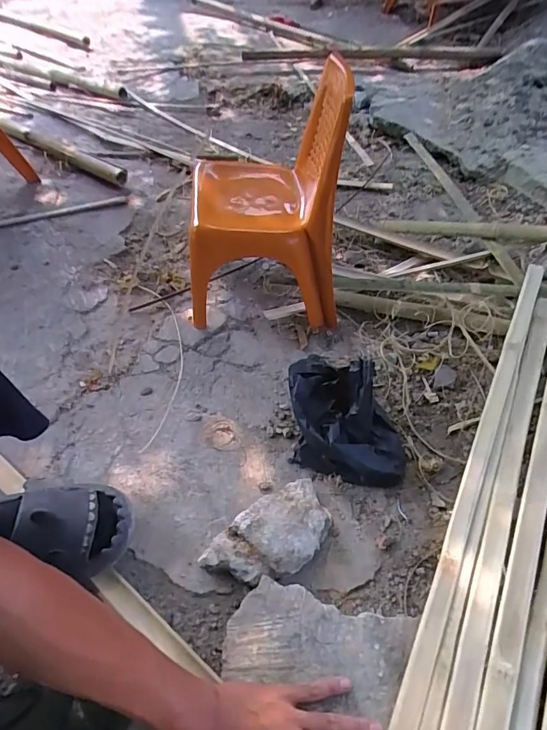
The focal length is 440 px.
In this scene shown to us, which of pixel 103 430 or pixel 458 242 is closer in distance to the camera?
pixel 103 430

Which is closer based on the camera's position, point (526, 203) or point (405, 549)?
point (405, 549)

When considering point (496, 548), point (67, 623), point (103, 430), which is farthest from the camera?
point (103, 430)

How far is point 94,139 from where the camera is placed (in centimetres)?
168.2

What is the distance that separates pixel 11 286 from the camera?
3.519 feet

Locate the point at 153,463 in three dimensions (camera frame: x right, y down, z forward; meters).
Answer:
(-0.197, 0.162, 0.731)

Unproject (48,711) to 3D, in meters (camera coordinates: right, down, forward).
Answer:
(-0.249, 0.382, 0.490)

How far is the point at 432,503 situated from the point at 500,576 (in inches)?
5.81

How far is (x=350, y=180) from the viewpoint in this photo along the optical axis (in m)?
1.324

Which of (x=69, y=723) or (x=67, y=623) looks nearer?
(x=67, y=623)

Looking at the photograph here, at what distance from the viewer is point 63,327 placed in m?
0.955

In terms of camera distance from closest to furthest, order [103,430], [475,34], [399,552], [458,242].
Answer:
[399,552] → [103,430] → [458,242] → [475,34]

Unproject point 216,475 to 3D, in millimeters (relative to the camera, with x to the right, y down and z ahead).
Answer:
(-93, 180, 723)

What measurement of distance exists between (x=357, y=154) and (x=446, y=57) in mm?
1348

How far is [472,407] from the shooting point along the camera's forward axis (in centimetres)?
77.4

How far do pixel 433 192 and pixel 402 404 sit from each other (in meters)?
0.736

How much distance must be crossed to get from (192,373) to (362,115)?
1.153m

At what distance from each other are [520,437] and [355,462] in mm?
257

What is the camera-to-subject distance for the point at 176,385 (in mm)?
842

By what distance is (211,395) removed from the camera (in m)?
0.836

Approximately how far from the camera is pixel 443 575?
1.823 feet

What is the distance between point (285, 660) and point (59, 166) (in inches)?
63.16

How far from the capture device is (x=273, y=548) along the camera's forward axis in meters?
0.599
